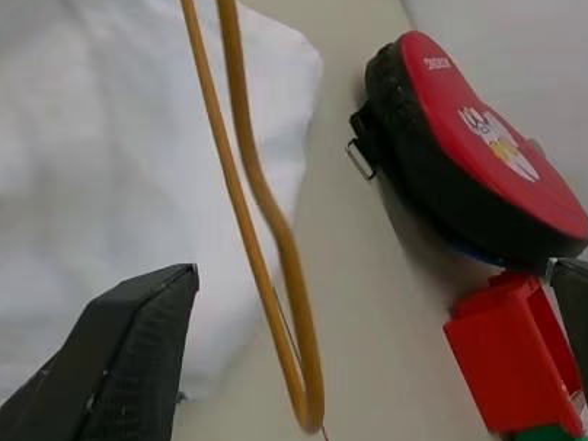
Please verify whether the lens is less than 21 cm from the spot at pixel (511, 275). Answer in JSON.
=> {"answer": false}
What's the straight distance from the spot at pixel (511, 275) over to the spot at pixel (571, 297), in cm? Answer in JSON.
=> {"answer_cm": 40.2}
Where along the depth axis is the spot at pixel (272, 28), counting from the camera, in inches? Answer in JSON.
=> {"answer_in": 16.4}
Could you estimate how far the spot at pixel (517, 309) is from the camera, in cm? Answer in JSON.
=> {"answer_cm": 42.6}
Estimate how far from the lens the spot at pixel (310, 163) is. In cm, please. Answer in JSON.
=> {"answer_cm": 42.3}
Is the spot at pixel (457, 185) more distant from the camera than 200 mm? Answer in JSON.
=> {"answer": true}
